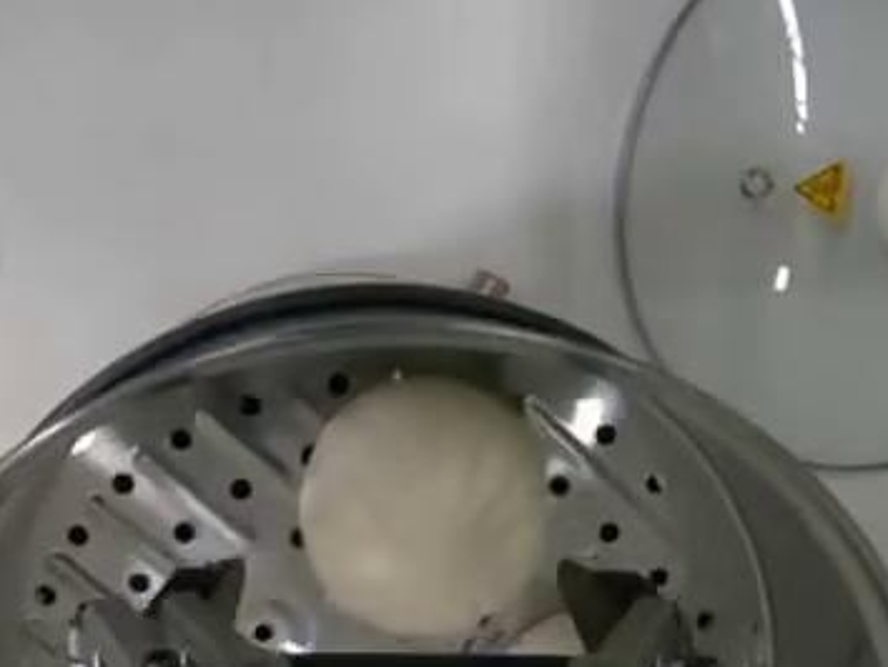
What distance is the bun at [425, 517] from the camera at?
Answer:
23.2 centimeters
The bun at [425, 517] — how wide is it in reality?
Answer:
7.8 centimeters
